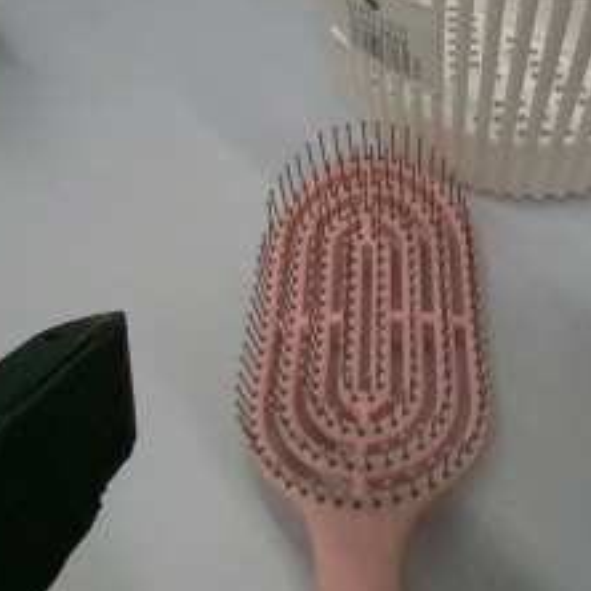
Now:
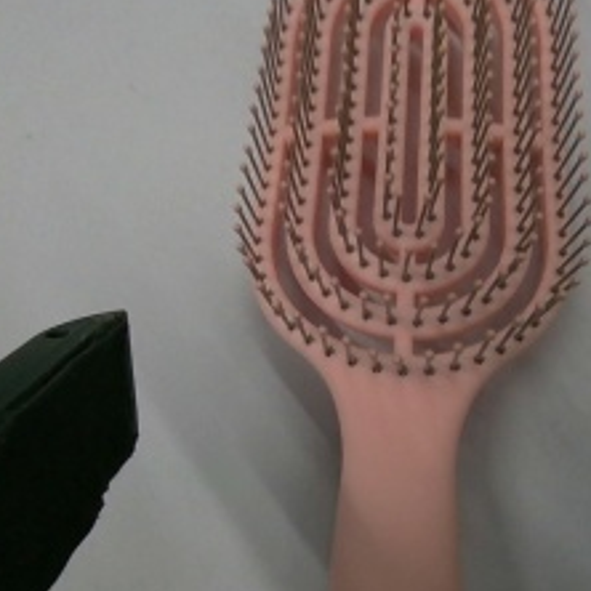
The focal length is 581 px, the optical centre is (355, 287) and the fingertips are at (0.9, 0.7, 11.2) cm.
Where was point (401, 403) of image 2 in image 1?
[357, 530]
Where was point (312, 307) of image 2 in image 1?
[293, 458]
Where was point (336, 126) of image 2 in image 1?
[310, 321]
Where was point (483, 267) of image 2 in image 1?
[419, 422]
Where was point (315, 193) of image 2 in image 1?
[295, 371]
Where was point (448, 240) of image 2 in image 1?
[392, 403]
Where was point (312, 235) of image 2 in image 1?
[293, 404]
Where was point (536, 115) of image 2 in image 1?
[458, 304]
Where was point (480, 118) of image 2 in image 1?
[414, 306]
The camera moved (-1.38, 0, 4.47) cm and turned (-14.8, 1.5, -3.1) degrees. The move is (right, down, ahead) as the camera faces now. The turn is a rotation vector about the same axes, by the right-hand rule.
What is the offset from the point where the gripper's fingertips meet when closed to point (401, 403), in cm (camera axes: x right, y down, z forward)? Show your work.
Same point in image 1: (357, 530)
Lens distortion: small
Without the rotation = (357, 530) rotated by (14.8, -1.5, 3.1) degrees = (334, 367)
Disparity in x = 334 - 401 = -67 px
Pixels from centre = 334 - 355 = -21 px
Depth = (focal length * move right - pixels from centre * move ahead) / disparity = (581 * (-1.38) - (-21) * 4.47) / (-67) = (-801.78 - (-93.87)) / (-67) = -707.91 / (-67) = 10.6 cm
Right of the camera = (x - centre x) * depth / focal length = (401 - 355) * 10.6 / 581 = 0.8 cm
Down from the camera = (y - centre y) * depth / focal length = (403 - 287) * 10.6 / 581 = 2.1 cm
Offset = (right, down, depth) - fingertips = (0.8, 2.1, 10.6) - (0.9, 0.7, 11.2) = (-0.1, 1.4, -0.6) cm
Between the fingers? maybe
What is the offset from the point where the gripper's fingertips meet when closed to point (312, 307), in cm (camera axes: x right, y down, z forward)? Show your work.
Same point in image 1: (293, 458)
Lens distortion: small
Without the rotation = (293, 458) rotated by (14.8, -1.5, 3.1) degrees = (275, 300)
Disparity in x = 275 - 312 = -37 px
Pixels from centre = 275 - 355 = -80 px
Depth = (focal length * move right - pixels from centre * move ahead) / disparity = (581 * (-1.38) - (-80) * 4.47) / (-37) = (-801.78 - (-357.6)) / (-37) = -444.18 / (-37) = 12.0 cm
Right of the camera = (x - centre x) * depth / focal length = (312 - 355) * 12.0 / 581 = -0.9 cm
Down from the camera = (y - centre y) * depth / focal length = (307 - 287) * 12.0 / 581 = 0.4 cm
Offset = (right, down, depth) - fingertips = (-0.9, 0.4, 12.0) - (0.9, 0.7, 11.2) = (-1.8, -0.3, 0.8) cm
Between the fingers? maybe
